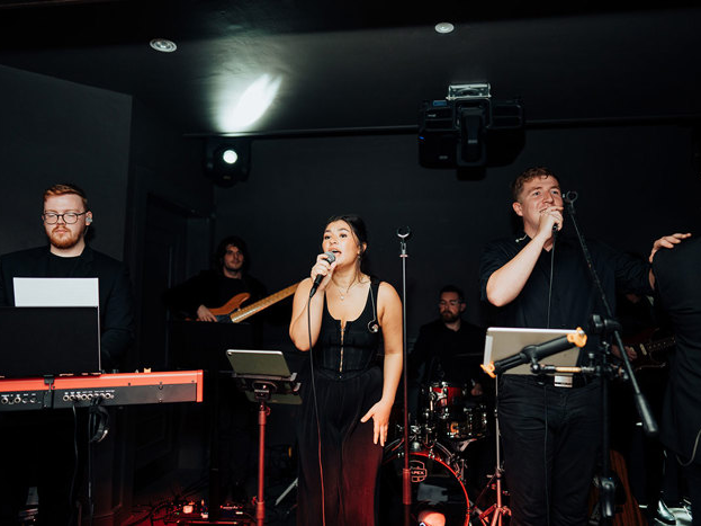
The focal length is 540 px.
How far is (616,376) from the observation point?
174 centimetres

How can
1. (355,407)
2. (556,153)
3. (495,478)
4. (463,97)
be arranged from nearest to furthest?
(355,407) → (495,478) → (463,97) → (556,153)

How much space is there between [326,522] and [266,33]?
2.95 metres

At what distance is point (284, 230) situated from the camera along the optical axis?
5.88m

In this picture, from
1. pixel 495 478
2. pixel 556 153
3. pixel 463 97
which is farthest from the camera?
pixel 556 153

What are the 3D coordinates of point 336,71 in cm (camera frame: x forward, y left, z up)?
(410, 10, 147)

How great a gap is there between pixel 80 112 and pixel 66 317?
2652 millimetres

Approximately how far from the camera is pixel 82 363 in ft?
7.32

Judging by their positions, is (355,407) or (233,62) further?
(233,62)

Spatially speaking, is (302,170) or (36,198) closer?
(36,198)

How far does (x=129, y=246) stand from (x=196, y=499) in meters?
2.14

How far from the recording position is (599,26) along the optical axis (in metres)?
3.42

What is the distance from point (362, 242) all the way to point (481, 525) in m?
2.12

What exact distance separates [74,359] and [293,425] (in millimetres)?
3578

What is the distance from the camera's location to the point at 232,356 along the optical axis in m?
2.74

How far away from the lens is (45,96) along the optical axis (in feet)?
13.4

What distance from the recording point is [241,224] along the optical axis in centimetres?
595

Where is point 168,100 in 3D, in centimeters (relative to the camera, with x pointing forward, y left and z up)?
(466, 158, 141)

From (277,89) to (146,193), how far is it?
1.41 meters

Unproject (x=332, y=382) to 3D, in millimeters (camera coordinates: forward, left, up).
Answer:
(2648, 88, -591)

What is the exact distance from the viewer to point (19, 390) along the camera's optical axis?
7.15ft

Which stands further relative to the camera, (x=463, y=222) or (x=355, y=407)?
(x=463, y=222)

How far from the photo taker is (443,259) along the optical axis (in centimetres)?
567
